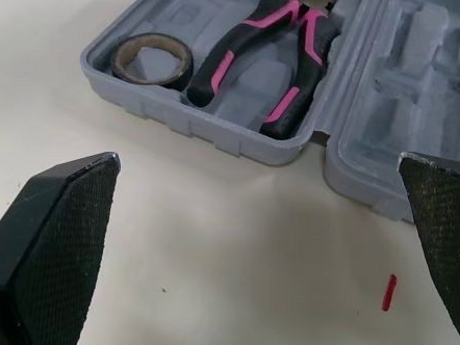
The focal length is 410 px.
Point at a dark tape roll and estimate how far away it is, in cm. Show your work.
Location: (128, 49)
Endpoints: (111, 53), (192, 65)
Apparent size = sqrt((192 - 111)^2 + (65 - 53)^2) = 82 px
Real size ≈ 4.4 cm
Depth = focal length * real size / apparent size = 410 * 4.4 / 82 = 22.0 cm
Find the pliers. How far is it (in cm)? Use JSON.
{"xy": [306, 7], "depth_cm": 25.2}
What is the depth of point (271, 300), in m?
0.155
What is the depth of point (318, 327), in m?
0.150
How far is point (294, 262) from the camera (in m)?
0.165
